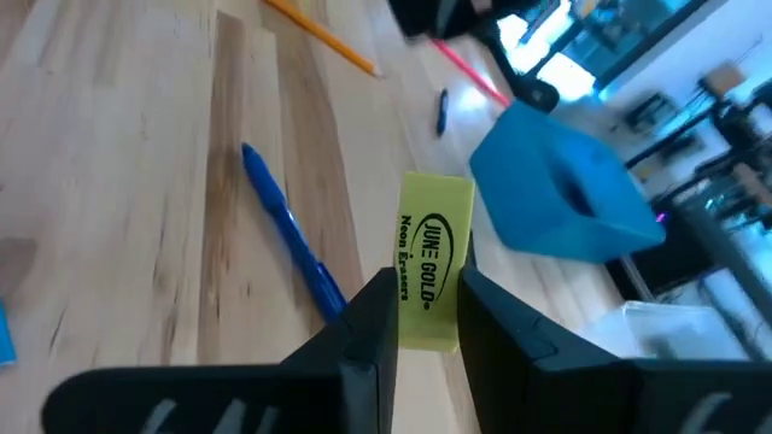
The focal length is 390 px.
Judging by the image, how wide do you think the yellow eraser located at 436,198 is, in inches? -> It measures about 0.7 inches.
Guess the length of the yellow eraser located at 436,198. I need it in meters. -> My estimate is 0.047 meters.
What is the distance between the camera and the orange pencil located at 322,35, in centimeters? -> It's about 34.5 centimeters away.
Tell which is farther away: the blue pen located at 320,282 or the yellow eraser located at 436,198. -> The blue pen is more distant.
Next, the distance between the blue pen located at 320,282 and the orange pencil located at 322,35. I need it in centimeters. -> About 24.3 centimeters, straight-line.
